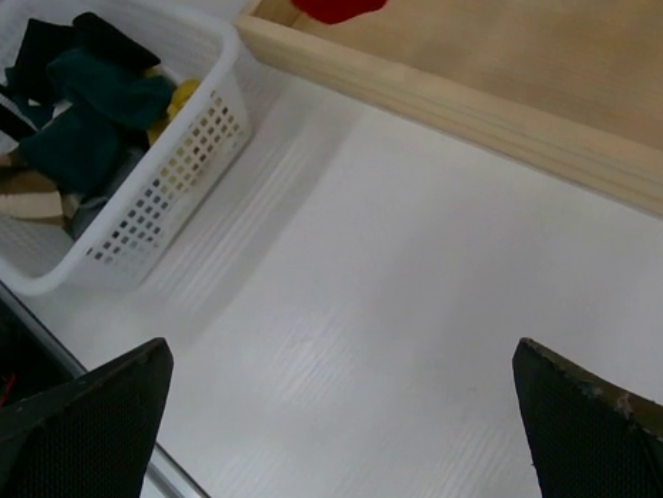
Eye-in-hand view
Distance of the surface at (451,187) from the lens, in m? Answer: In this image, the depth of the surface at (451,187) is roughly 0.432 m.
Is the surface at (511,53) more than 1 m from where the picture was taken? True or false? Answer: False
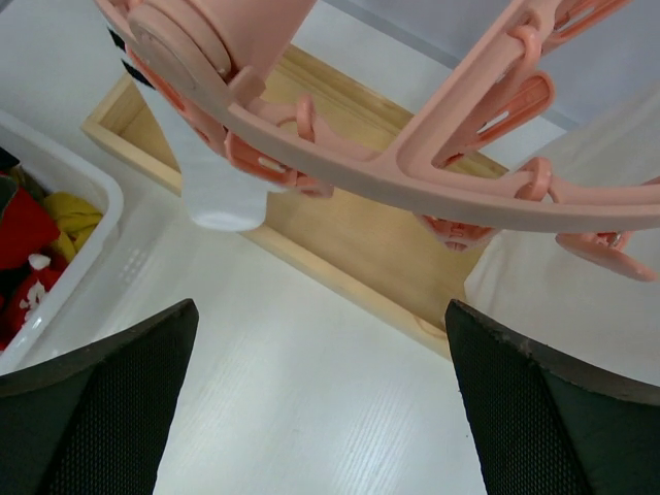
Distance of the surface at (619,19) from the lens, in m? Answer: In this image, the depth of the surface at (619,19) is roughly 0.451 m.
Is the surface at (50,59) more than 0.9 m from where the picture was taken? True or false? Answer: False
